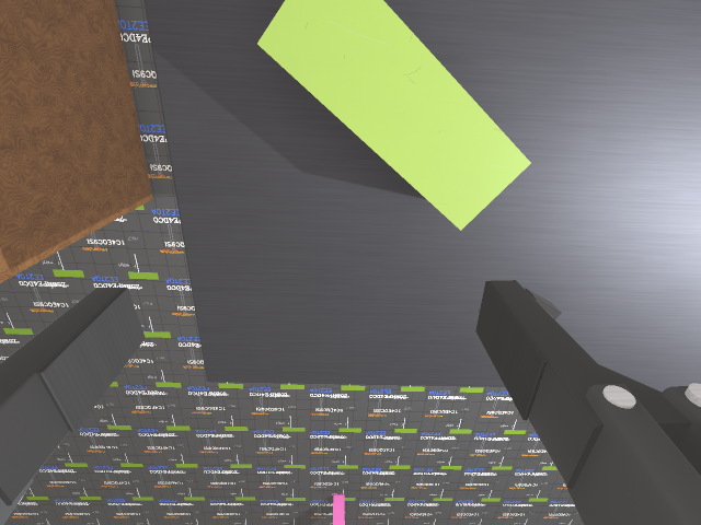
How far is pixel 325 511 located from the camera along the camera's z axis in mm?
1510

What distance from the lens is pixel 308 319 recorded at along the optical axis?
1.018 feet

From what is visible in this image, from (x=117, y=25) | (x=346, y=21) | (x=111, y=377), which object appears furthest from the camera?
(x=117, y=25)

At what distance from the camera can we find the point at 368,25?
0.164 m

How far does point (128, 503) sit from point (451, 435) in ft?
4.416

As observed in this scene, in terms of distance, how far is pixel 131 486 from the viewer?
55.33 inches

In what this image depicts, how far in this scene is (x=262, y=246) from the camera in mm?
279

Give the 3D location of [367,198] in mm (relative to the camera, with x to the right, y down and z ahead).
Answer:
(13, -48, 265)

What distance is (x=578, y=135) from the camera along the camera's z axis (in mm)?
249

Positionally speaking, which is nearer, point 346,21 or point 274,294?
point 346,21

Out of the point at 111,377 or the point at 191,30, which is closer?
the point at 111,377

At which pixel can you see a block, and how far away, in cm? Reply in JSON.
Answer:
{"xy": [395, 100], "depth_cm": 17.8}

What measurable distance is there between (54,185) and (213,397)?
86.0 cm

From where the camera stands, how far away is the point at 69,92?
0.621m

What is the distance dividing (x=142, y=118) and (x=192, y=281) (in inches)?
29.12

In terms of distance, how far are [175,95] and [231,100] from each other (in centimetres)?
3.6

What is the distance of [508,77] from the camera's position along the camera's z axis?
0.232 metres

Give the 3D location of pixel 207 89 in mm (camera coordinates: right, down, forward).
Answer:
(-94, -114, 231)
